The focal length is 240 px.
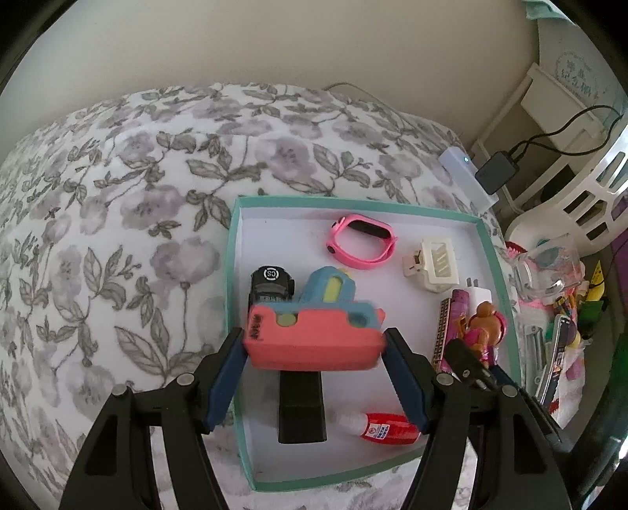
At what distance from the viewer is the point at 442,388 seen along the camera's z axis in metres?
0.06

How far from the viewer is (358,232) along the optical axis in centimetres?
23.5

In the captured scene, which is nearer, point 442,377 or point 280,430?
point 442,377

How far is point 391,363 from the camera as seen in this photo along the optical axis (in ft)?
0.30

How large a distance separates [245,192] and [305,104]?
209 mm

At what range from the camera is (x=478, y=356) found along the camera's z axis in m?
0.13

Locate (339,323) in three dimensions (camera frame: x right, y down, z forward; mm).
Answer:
(12, 24, 105)

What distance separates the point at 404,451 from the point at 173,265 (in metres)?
0.27

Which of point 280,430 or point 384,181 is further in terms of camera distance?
point 384,181

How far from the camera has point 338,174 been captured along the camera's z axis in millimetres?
266

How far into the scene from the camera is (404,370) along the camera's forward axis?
0.255 ft

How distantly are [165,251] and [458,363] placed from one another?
0.26 m

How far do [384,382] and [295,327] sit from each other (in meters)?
0.13

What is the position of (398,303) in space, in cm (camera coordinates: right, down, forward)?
(8.0, 3.1, 21.6)

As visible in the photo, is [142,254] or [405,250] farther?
[405,250]

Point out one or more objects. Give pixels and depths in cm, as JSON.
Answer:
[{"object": "teal-rimmed tray", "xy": [232, 251], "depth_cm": 17.9}, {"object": "floral bedspread", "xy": [118, 235], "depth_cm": 18.7}]

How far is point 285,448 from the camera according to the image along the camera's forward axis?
5.94 inches

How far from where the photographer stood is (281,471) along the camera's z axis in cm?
14.2
